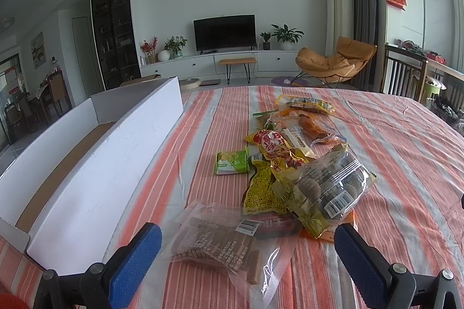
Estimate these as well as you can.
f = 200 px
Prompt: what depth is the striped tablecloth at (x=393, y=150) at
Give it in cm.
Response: 33.4 centimeters

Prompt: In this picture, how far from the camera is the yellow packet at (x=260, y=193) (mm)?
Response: 250 millimeters

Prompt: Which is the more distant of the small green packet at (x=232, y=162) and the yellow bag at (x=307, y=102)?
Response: The yellow bag

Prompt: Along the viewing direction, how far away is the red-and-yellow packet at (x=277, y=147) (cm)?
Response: 30.8 centimeters

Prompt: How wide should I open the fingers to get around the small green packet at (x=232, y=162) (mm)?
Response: 52 millimeters

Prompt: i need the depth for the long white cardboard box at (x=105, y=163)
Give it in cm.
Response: 21.2 centimeters

